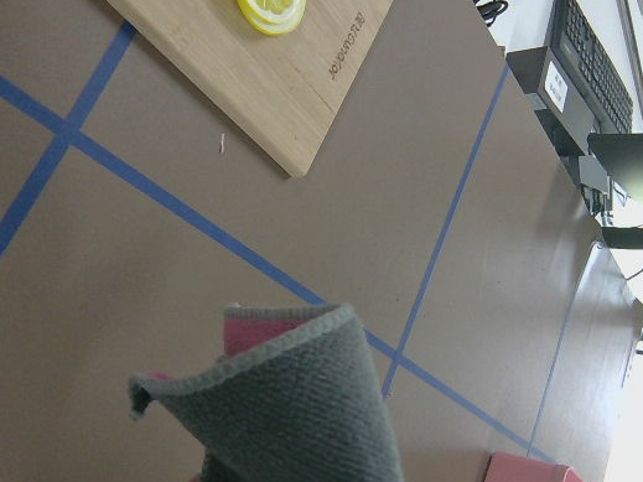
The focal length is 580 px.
Please report the distance between the lens and pixel 627,119. Measure in m. Reply in plain English.
=> Roughly 1.271 m from the viewpoint.
What's the z-distance of pixel 402,305 from the camera in m? Reply in plain English.
=> Depth: 0.602 m.
So how far away from us is pixel 478,434 in this picture in m? Reply in plain English.
=> 0.738 m, roughly.
